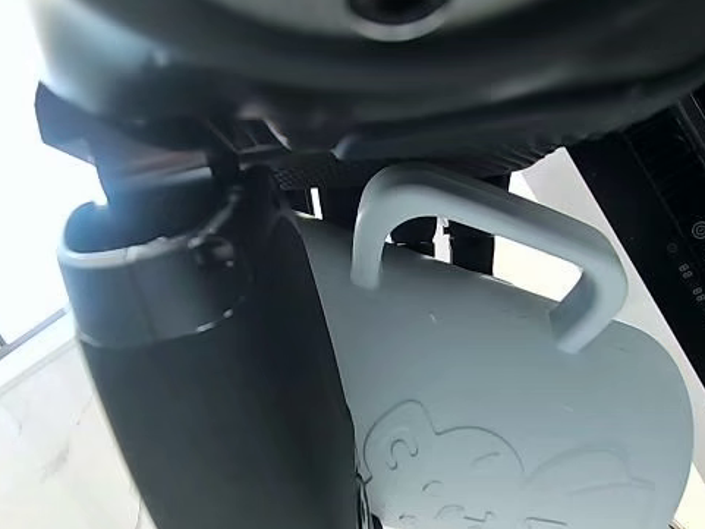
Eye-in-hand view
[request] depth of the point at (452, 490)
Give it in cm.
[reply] 9.7 cm
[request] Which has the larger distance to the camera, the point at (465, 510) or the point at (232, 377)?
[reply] the point at (465, 510)
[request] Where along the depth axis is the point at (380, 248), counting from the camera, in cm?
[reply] 8.9 cm
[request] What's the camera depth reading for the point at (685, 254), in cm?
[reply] 37.4 cm
